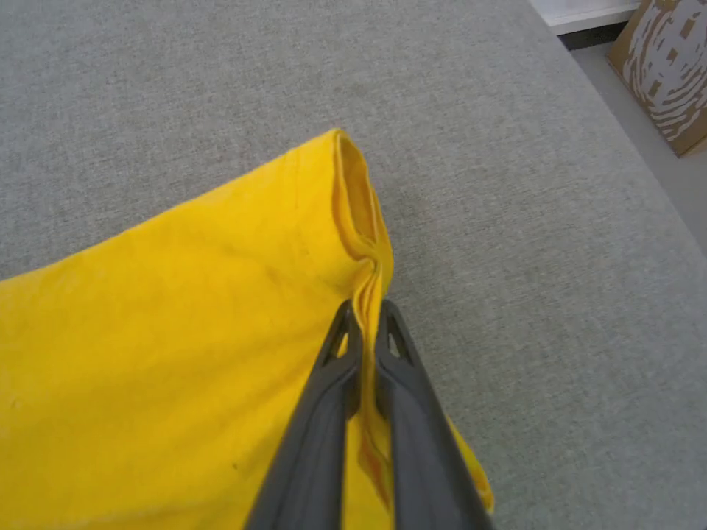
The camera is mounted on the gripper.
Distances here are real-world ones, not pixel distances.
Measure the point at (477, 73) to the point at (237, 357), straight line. Approx. 7.3 inches.
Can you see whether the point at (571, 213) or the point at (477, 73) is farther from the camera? The point at (477, 73).
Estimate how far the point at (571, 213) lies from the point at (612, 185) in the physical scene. Approx. 1.2 inches.
